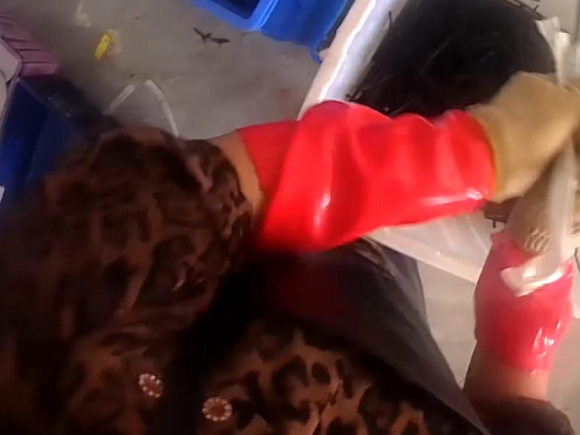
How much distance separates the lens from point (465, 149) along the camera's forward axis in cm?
28.4

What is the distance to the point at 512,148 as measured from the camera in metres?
0.277

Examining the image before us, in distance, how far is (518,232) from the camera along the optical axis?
0.334 m

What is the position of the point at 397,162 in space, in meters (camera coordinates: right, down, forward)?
(0.070, -0.036, 0.286)

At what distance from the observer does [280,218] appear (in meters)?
0.299

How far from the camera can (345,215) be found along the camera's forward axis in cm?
29.5

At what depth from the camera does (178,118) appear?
1283 millimetres

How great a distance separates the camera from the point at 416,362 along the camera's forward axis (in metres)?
0.291

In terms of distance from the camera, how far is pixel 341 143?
0.290 m

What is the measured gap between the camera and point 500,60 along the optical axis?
793mm

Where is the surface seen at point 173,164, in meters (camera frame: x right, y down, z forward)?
(-0.076, -0.031, 0.283)
